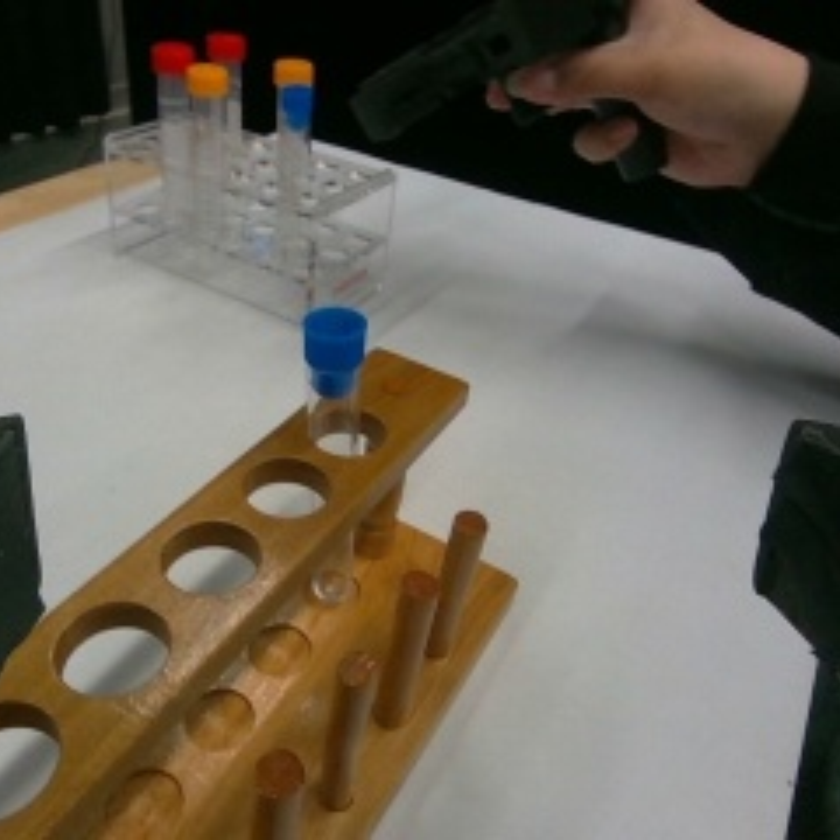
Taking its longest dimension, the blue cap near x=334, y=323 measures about 2 cm.
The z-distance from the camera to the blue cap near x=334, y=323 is 19 cm.
